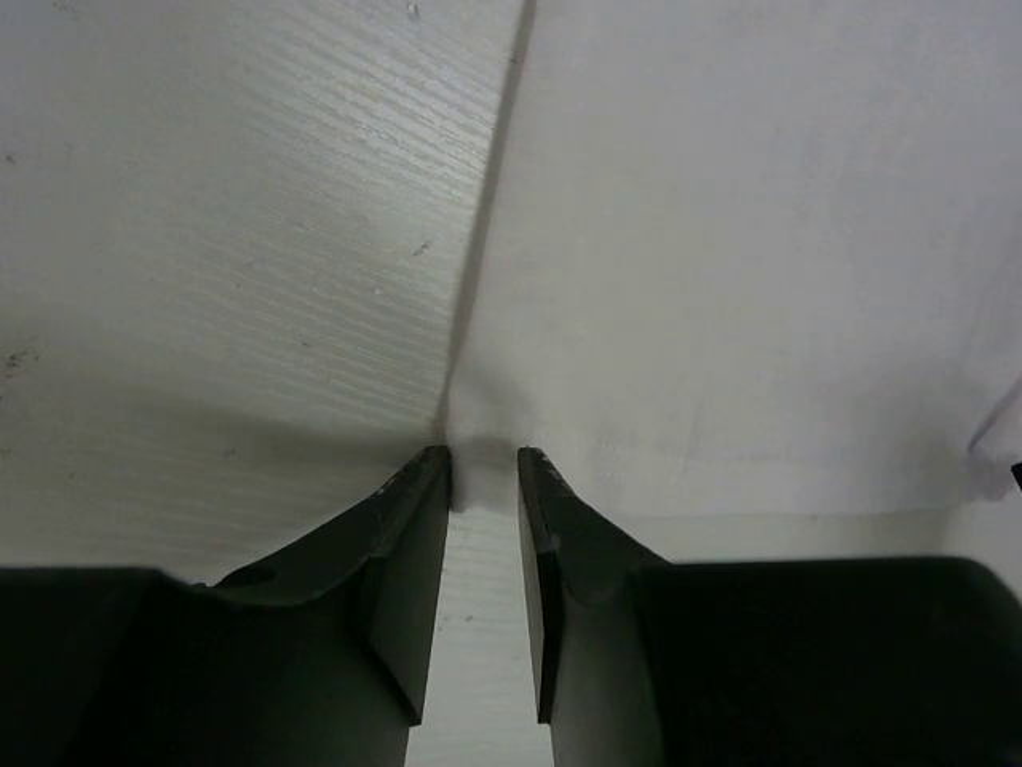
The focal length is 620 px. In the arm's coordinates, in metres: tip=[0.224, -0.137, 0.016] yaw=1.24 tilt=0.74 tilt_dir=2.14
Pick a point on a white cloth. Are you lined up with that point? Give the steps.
White cloth: pixel (751, 288)
Spot straight below the gripper: (464, 450)
Offset right in the image ≈ 0.096 m
Offset up in the image ≈ 0.033 m
Image right, in the arm's axes = (cos(yaw), sin(yaw)) = (cos(1.24), sin(1.24)) = (0.325, 0.946)
Image up, in the arm's axes = (-sin(yaw), cos(yaw)) = (-0.946, 0.325)
Move = offset right × image right + offset up × image up = 0.096 × (0.325, 0.946) + 0.033 × (-0.946, 0.325) = (0.000, 0.102) m
Target = tip + move = (0.224, -0.137) + (0.000, 0.102) = (0.224, -0.035) m
Length of the move = √(0.000² + 0.102²) = 0.102 m
Lined up (within 0.02 m)? 0.102 ≥ 0.02, so no
